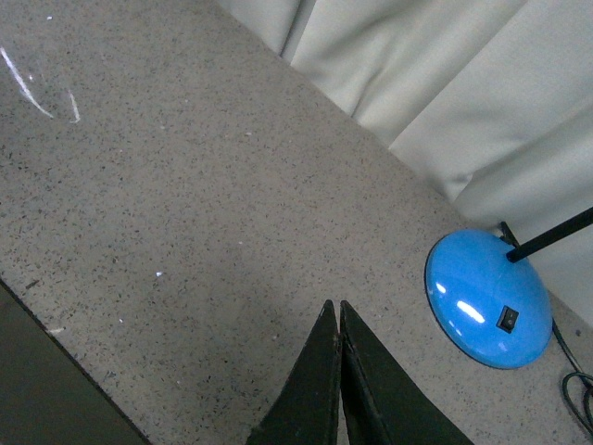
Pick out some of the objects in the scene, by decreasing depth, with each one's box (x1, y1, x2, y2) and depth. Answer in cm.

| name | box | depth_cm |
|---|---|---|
| blue desk lamp | [425, 208, 593, 369] | 33.9 |
| white curtain | [221, 0, 593, 325] | 32.2 |

